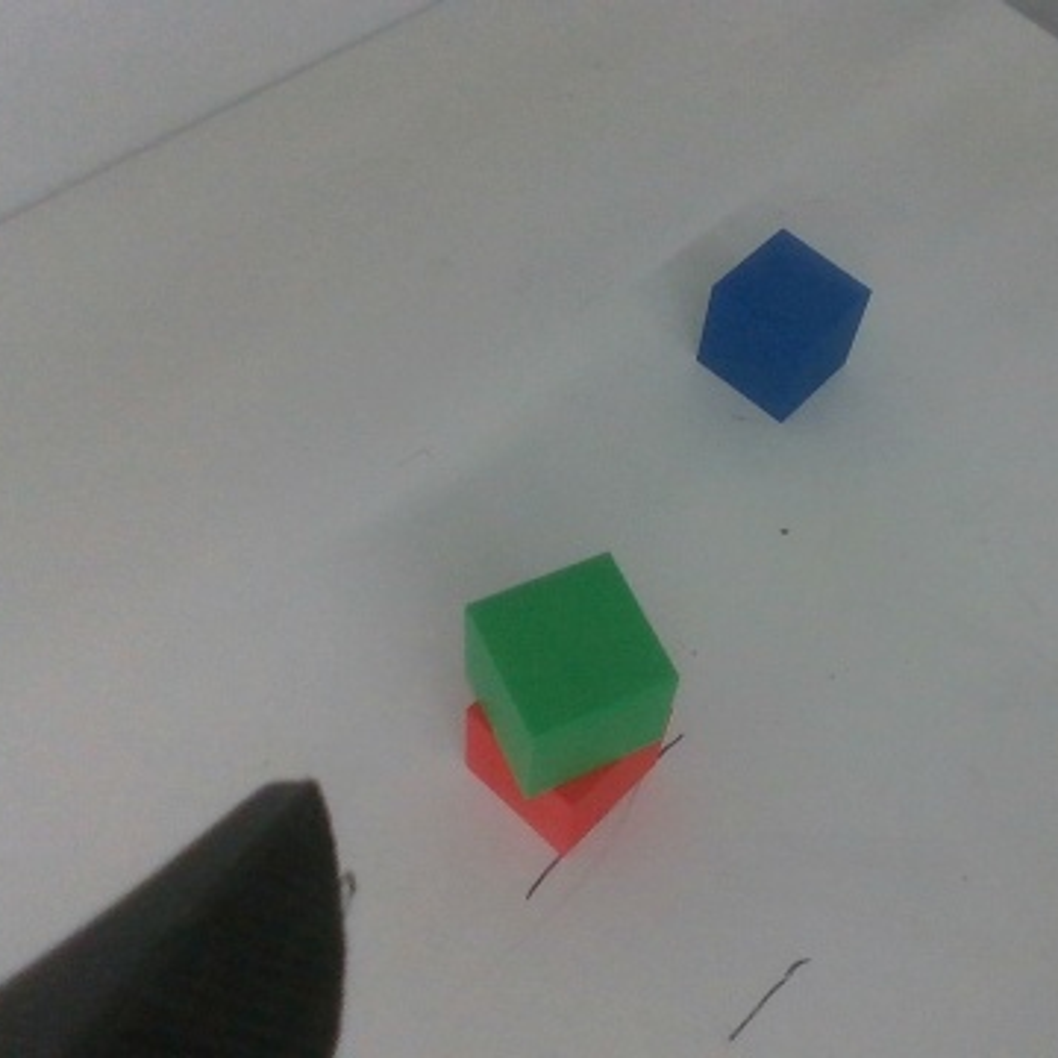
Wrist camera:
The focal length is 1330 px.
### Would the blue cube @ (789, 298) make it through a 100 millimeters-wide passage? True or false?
True

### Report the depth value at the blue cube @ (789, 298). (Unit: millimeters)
Depth: 583 millimeters.

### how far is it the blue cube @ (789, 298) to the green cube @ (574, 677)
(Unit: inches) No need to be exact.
I get 9 inches.

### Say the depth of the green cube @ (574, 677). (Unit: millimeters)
Around 408 millimeters.

